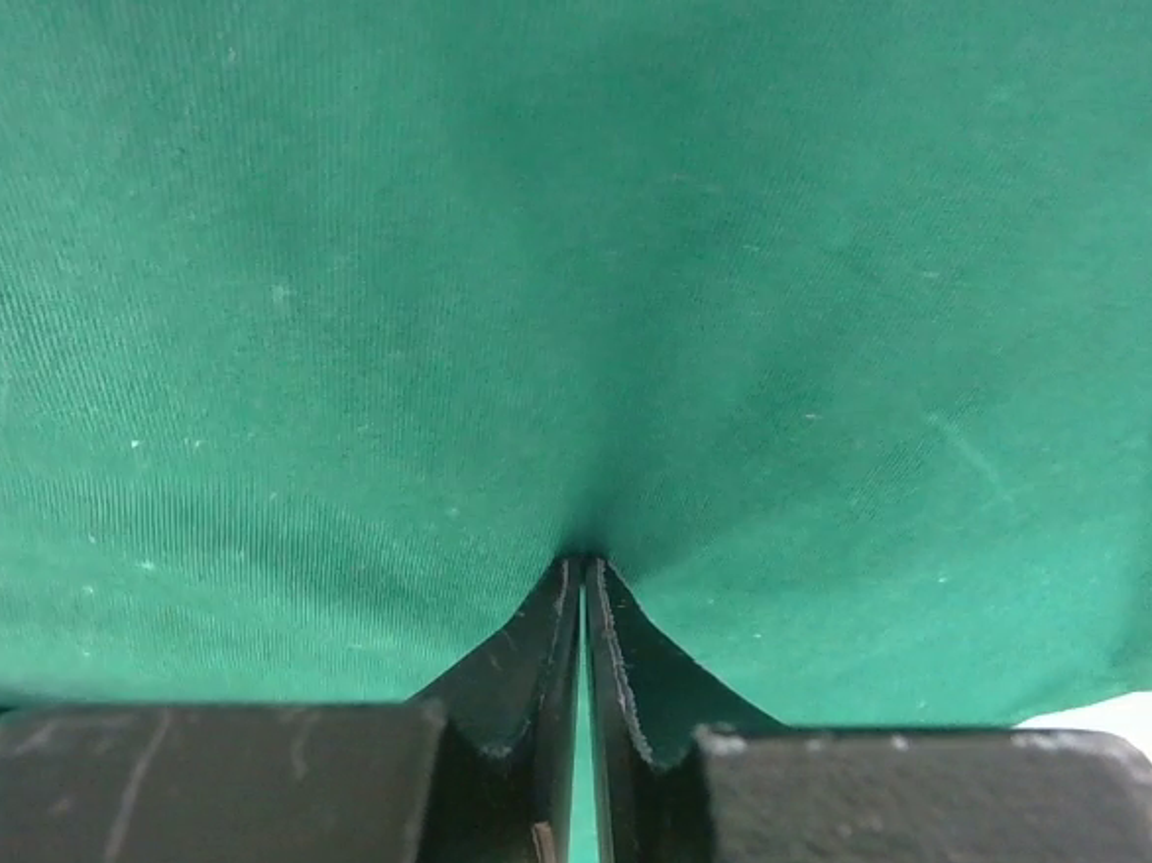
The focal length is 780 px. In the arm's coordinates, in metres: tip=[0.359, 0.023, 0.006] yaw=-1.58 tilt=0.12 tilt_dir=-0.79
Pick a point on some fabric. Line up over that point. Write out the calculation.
Fabric: pixel (354, 309)
Going straight down, the gripper lands at: (578, 577)
Gap right in the picture ≈ -0.029 m
Gap up in the picture ≈ 0.064 m
Picture right, in the arm's axes = (cos(yaw), sin(yaw)) = (cos(-1.58), sin(-1.58)) = (-0.009, -1.000)
Picture up, in the arm's axes = (-sin(yaw), cos(yaw)) = (1.000, -0.009)
Move = gap right × picture right + gap up × picture up = -0.029 × (-0.009, -1.000) + 0.064 × (1.000, -0.009) = (0.064, 0.028) m
Goal = tip + move = (0.359, 0.023) + (0.064, 0.028) = (0.423, 0.051) m
Distance to move = √(0.064² + 0.028²) = 0.070 m
Already lined up (within 0.02 m)? 0.070 ≥ 0.02, so no
